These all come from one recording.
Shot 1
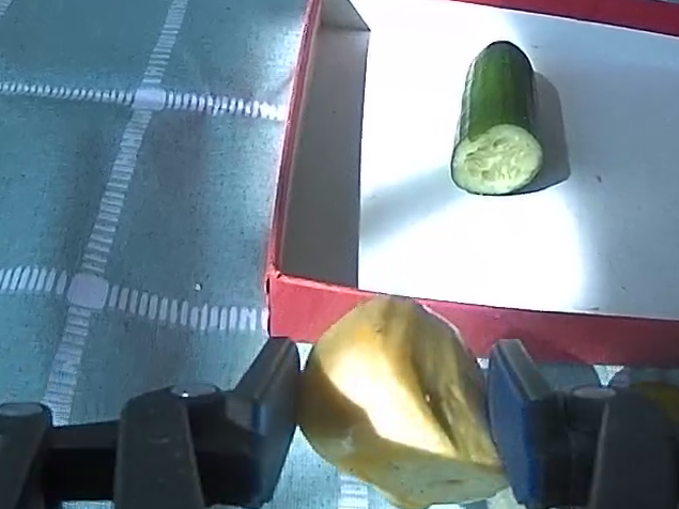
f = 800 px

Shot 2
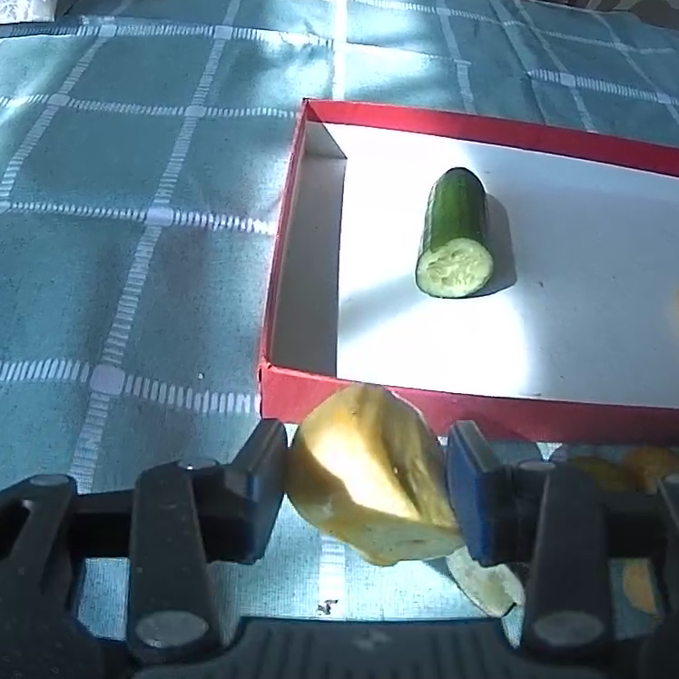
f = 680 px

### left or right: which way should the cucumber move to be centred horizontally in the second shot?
left

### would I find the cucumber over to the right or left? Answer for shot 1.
right

